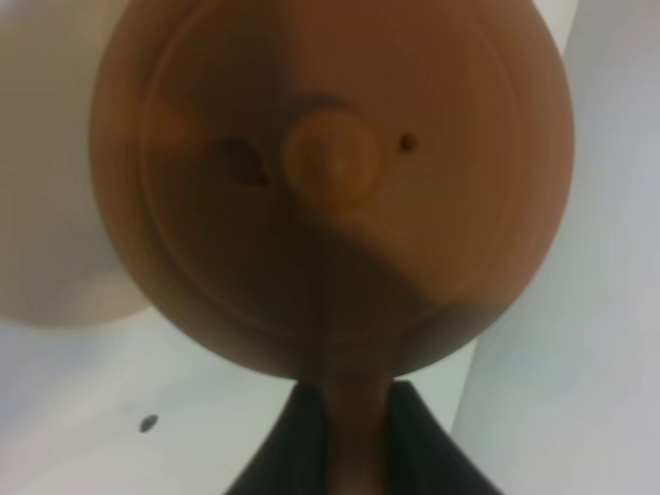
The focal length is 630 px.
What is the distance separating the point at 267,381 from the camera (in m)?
0.313

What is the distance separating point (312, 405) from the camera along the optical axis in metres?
0.103

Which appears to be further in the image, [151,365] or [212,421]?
[212,421]

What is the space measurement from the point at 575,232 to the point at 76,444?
33.4cm

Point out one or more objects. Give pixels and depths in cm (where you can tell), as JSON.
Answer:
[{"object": "brown teapot", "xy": [330, 186]}, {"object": "pale cream saucer", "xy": [53, 227], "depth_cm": 18.6}]

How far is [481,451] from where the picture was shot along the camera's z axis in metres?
0.520

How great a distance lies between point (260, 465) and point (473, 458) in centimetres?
48.5

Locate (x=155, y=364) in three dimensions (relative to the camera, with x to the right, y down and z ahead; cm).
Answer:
(-7.0, 4.6, 25.1)

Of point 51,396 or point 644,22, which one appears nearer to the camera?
point 51,396

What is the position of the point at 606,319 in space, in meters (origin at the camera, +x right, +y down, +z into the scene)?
(0.184, 0.047, 0.425)

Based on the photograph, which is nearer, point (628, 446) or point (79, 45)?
point (79, 45)

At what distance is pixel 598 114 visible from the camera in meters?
0.404

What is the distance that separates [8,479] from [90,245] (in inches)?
4.02

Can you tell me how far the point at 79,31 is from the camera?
16.8 centimetres

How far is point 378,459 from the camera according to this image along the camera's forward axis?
0.106 m

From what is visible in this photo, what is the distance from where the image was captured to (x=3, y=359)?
7.98 inches

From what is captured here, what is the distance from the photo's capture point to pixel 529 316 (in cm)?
46.3
